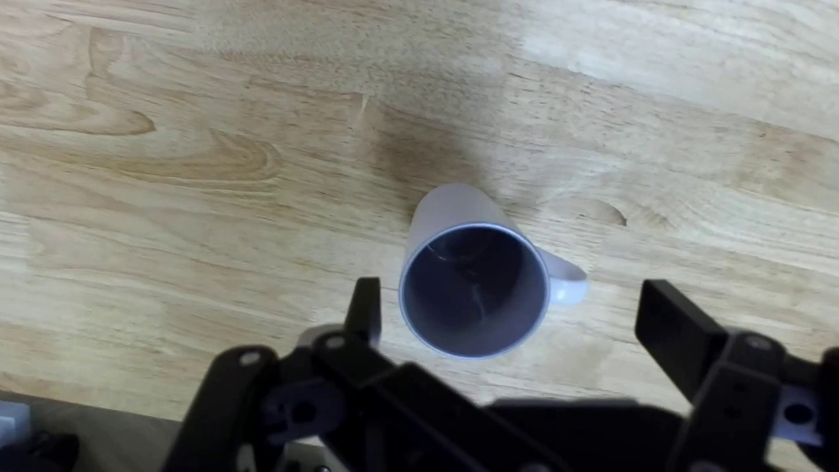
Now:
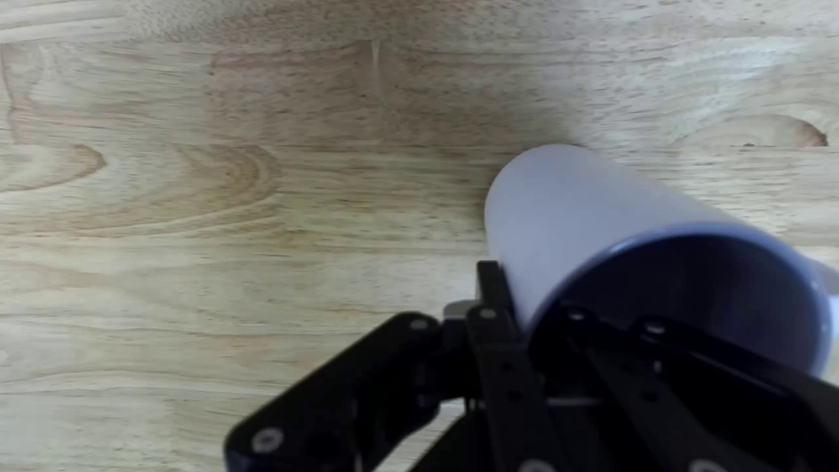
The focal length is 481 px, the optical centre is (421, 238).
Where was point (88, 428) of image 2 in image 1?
[97, 311]
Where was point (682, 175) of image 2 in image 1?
[540, 224]
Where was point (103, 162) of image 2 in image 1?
[153, 128]
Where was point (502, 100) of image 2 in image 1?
[440, 153]
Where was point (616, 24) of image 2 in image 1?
[519, 124]
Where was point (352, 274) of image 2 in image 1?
[317, 242]
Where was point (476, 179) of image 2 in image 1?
[412, 198]
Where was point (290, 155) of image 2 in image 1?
[291, 155]
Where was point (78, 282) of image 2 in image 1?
[113, 207]
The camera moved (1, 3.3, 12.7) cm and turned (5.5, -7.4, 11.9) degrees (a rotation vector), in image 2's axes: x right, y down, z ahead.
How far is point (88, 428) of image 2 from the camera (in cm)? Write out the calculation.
Match in image 1: (97, 311)
Lens distortion: small
Without the rotation = (97, 311) rotated by (-5.5, 7.4, -11.9) degrees = (198, 408)
Parallax in x = 198 − 88 = 110 px
Pixels from centre = 198 − 421 = -223 px
Depth = (focal length × move right − pixels from centre × move ahead) ÷ parallax = (481 × 1 − (-223) × 12.7) ÷ 110 = (481 − (-2832.1)) ÷ 110 = 3313.1 ÷ 110 = 30.1 cm
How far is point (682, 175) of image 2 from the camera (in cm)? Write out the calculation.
Match in image 1: (540, 224)
Lens distortion: small
Without the rotation = (540, 224) rotated by (-5.5, 7.4, -11.9) degrees = (607, 238)
Parallax in x = 607 − 682 = -75 px
Pixels from centre = 607 − 421 = 186 px
Depth = (focal length × move right − pixels from centre × move ahead) ÷ parallax = (481 × 1 − 186 × 12.7) ÷ (-75) = (481 − 2362.2) ÷ (-75) = -1881.2 ÷ (-75) = 25.1 cm
